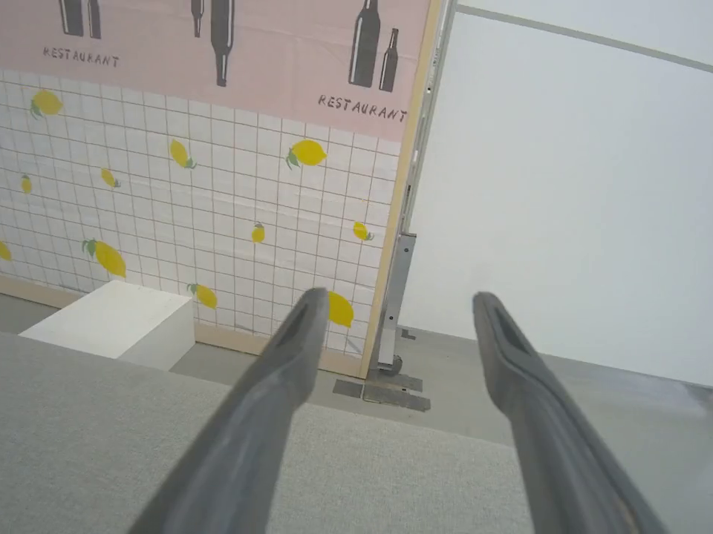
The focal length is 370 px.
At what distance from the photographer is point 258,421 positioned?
0.069m

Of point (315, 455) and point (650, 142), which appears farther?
point (650, 142)

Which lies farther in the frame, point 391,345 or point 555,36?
point 391,345

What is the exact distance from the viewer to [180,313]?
3.089ft

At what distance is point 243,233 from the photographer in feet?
2.859

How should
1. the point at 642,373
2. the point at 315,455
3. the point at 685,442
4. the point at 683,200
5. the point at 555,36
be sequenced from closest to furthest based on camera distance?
the point at 315,455, the point at 555,36, the point at 683,200, the point at 685,442, the point at 642,373

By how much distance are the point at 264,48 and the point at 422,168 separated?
16.91 inches

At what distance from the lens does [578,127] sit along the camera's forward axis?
2.621 feet

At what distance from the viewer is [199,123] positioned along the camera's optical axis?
2.578 feet

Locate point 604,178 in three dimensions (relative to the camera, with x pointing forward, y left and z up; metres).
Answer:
(0.829, -0.596, 0.213)

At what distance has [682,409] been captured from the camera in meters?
1.014

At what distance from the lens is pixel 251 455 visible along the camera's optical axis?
6.4 centimetres

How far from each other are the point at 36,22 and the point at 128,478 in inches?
36.65

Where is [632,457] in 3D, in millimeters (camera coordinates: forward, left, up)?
(844, -686, -476)

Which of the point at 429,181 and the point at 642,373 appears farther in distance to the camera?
the point at 642,373

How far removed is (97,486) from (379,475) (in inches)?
9.43

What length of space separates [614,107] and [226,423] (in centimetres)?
100.2

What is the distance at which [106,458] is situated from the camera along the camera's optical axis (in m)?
0.334

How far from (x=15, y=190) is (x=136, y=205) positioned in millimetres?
336

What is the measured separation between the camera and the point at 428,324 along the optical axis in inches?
42.69

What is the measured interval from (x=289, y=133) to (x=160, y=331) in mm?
534

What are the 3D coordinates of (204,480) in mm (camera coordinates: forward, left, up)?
(57, 23, -33)

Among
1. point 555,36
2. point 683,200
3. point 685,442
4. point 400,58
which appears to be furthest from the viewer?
point 685,442
